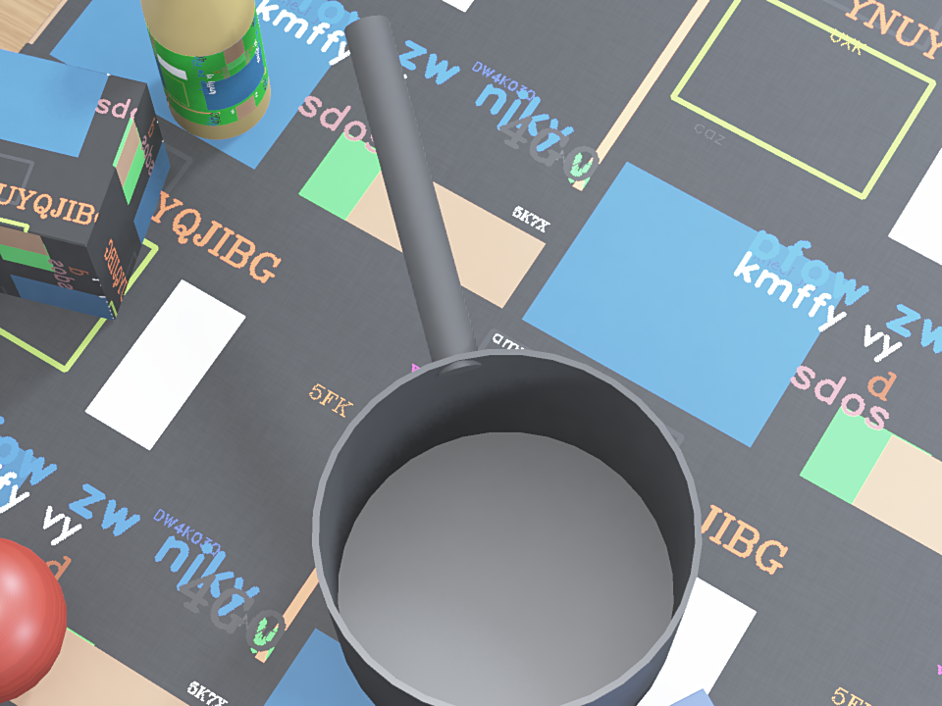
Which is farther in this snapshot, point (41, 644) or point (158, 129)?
point (158, 129)

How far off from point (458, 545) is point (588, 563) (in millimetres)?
62

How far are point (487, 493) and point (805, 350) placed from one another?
0.575ft

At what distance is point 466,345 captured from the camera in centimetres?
100.8

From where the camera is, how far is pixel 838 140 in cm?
115.3

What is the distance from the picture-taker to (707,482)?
42.55 inches

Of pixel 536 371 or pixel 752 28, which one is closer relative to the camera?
pixel 536 371

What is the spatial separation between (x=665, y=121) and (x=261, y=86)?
0.21 m

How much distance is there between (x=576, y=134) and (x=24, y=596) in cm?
37.3

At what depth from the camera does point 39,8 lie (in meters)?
1.98

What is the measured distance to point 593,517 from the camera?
1070 millimetres

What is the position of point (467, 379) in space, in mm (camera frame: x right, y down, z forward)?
(-2, 12, 1026)

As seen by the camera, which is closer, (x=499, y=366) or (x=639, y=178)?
(x=499, y=366)

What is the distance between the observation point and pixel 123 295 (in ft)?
3.67

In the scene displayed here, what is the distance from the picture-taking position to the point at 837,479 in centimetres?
108.1

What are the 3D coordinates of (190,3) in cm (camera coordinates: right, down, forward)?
(-13.2, -16.5, 105.2)

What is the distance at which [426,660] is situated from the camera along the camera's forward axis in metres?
1.04

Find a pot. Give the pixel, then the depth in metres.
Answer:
(495,493), 1.075 metres
